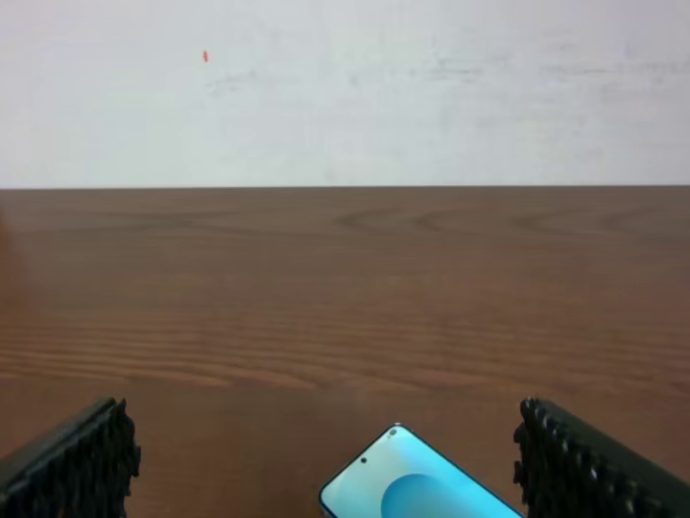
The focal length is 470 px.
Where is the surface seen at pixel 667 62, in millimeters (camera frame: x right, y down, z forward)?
(363, -221, 529)

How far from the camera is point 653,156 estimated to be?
582 millimetres

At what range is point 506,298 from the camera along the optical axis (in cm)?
40.5

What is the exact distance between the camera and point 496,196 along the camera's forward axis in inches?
22.92

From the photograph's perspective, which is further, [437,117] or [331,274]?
[437,117]

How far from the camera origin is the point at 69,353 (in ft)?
1.160

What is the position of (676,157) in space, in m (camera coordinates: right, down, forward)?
(0.410, -0.125, 0.583)

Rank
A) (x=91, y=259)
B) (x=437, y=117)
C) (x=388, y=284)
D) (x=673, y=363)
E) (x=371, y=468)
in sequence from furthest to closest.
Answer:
(x=437, y=117) → (x=91, y=259) → (x=388, y=284) → (x=673, y=363) → (x=371, y=468)

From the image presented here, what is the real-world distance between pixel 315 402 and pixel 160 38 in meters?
0.460

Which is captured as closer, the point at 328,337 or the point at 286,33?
the point at 328,337

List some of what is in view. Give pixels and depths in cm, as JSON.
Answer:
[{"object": "phone", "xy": [423, 487], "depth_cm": 24.9}, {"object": "white wall", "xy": [345, 87], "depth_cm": 55.5}]

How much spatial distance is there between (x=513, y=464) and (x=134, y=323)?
0.303 meters

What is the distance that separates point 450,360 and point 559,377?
0.244 ft

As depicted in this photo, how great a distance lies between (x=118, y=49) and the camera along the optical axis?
0.543 metres

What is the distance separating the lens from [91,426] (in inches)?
3.18

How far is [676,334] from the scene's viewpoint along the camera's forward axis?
1.183ft

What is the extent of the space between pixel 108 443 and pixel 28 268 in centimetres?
46.7

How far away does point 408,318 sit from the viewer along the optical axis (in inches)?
15.12
